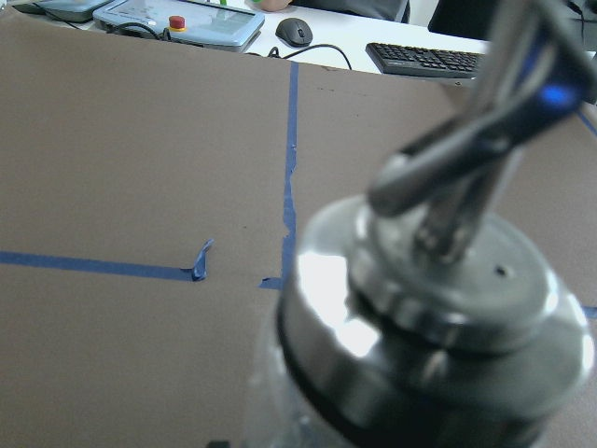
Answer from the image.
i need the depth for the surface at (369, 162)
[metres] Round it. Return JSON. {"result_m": 0.42}
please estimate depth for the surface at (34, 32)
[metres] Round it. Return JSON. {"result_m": 0.53}
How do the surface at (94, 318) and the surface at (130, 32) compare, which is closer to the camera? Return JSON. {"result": "surface at (94, 318)"}
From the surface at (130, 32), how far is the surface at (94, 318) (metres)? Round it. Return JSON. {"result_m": 0.72}
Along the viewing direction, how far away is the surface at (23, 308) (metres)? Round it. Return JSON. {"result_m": 0.24}
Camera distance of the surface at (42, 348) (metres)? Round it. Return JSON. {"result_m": 0.23}
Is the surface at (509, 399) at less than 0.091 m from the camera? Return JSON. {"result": false}
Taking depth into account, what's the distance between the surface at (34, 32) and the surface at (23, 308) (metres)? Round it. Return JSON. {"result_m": 0.44}
